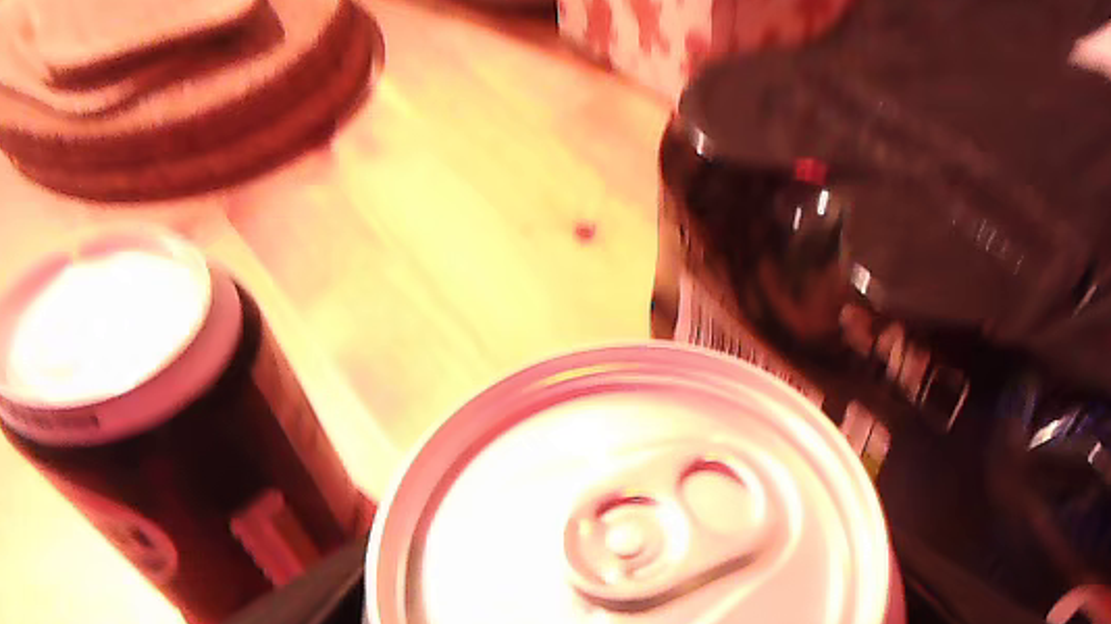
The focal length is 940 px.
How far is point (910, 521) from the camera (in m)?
0.241
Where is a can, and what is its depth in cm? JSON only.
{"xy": [635, 616], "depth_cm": 9.5}
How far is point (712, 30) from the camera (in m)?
0.390
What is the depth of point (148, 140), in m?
0.413
